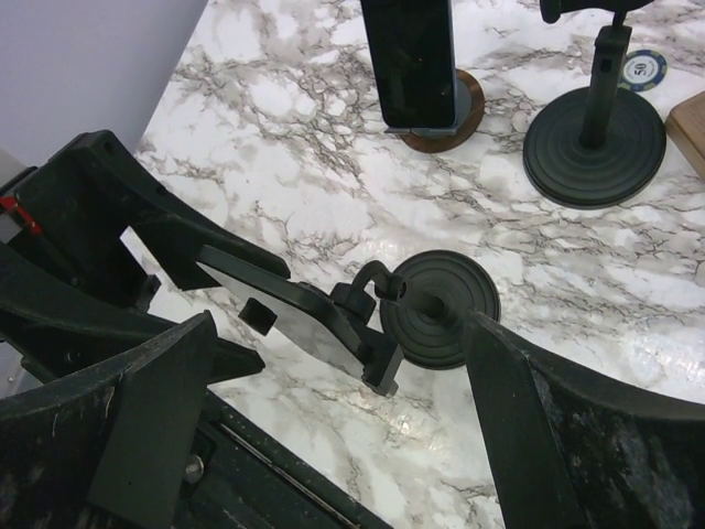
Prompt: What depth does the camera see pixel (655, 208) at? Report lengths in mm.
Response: 357 millimetres.

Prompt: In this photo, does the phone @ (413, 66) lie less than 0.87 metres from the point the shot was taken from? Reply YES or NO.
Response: YES.

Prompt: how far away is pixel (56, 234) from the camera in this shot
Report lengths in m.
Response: 0.195 metres.

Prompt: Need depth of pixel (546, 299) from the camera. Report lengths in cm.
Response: 37.7 centimetres.

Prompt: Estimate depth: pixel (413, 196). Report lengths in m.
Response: 0.444 metres.

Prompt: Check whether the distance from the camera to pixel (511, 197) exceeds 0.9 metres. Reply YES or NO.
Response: NO.

